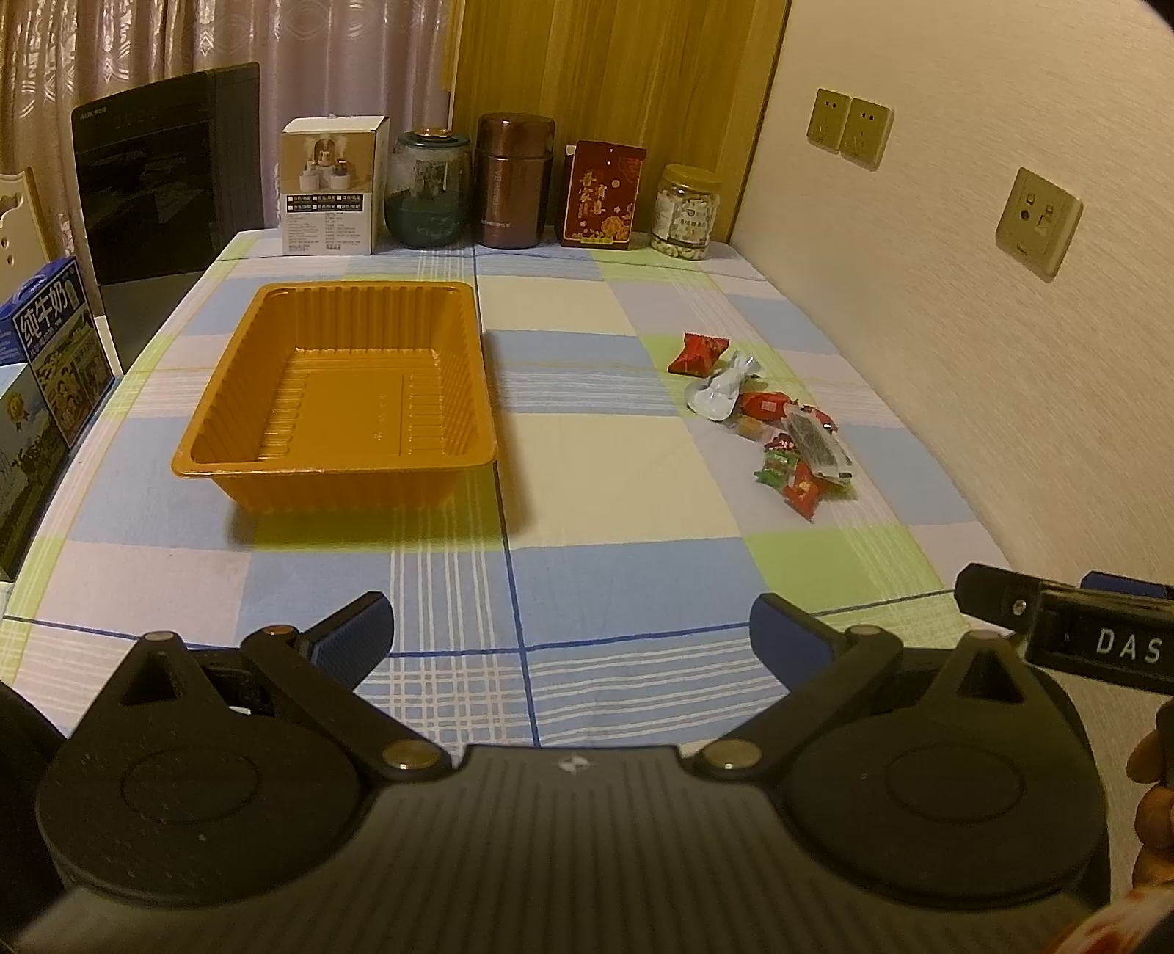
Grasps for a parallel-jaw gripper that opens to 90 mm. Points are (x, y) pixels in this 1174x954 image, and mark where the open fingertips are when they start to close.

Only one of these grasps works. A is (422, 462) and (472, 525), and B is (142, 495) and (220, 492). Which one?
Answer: A

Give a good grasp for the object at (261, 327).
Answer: [[435, 371], [495, 374]]

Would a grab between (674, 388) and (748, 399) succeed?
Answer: Yes

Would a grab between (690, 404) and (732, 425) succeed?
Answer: No

